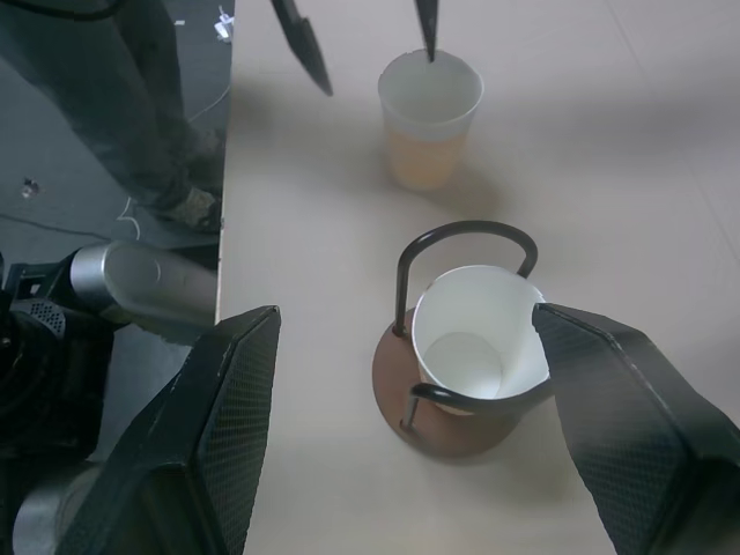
foreground pick, point (601,512) vs point (106,53) = Point (601,512)
Euclidean distance point (601,512) to point (106,53) = 81.4 cm
distance from camera to point (202,522) = 6.2 cm
depth at point (360,211) = 36.2 cm
